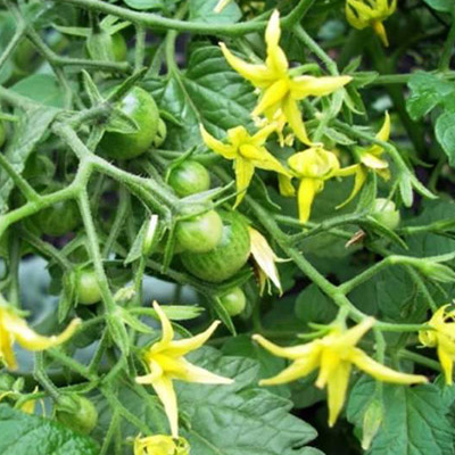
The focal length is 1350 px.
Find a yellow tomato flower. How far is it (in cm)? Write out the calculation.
Location: (333, 363)
Edges: (254, 338), (424, 379)
Span in the image = sqrt((424 - 254)^2 + (379 - 338)^2) = 175 px
Actual span: about 3.4 cm
Distance = focal length * actual span / span in the image = 1350 * 3.4 / 175 = 26.2 cm
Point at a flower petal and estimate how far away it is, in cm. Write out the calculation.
Location: (315, 85)
Edges: (289, 89), (350, 80)
Span in the image = sqrt((350 - 289)^2 + (89 - 80)^2) = 62 px
Actual span: about 1.3 cm
Distance = focal length * actual span / span in the image = 1350 * 1.3 / 62 = 28.3 cm
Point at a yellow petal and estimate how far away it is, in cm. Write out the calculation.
Location: (382, 370)
Edges: (350, 357), (427, 381)
Span in the image = sqrt((427 - 350)^2 + (381 - 357)^2) = 81 px
Actual span: about 1.6 cm
Distance = focal length * actual span / span in the image = 1350 * 1.6 / 81 = 26.7 cm
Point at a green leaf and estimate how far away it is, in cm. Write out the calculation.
Location: (224, 411)
Edges: (101, 404), (313, 429)
Span in the image = sqrt((313 - 101)^2 + (429 - 404)^2) = 213 px
Actual span: about 5.1 cm
Distance = focal length * actual span / span in the image = 1350 * 5.1 / 213 = 32.3 cm
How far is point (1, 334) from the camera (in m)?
0.255
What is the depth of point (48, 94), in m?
0.372
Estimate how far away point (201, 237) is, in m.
0.291
